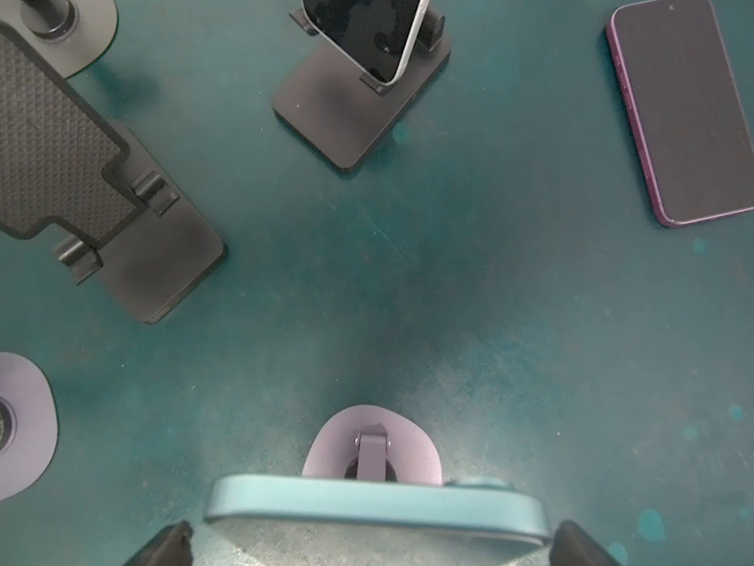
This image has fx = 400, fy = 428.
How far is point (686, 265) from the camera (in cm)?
26.4
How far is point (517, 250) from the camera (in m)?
0.264
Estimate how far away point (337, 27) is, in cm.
22.4
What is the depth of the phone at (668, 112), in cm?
27.4
